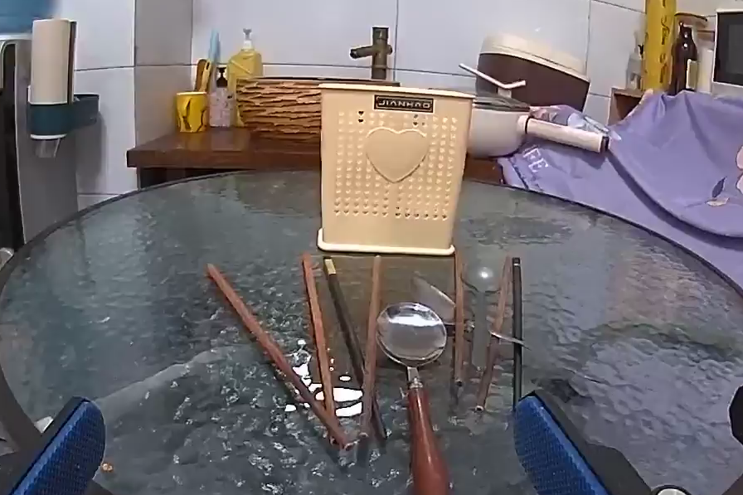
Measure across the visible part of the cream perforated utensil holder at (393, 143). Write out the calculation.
Real size ≈ 13.0 cm
Edge pixels: (321, 166), (463, 173)
Size in the image = √((463 − 321)² + (173 − 166)²) = 142 px
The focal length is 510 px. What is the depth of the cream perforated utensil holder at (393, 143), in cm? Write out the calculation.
Distance from the camera = focal length × real size ÷ size in the image = 510 × 13.0 ÷ 142 = 46.7 cm
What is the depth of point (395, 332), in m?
0.30
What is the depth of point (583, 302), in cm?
38.4
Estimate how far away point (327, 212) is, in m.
0.47
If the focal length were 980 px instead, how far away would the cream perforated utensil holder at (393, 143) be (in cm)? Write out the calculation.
Distance from the camera = focal length × real size ÷ size in the image = 980 × 13.0 ÷ 142 = 89.7 cm
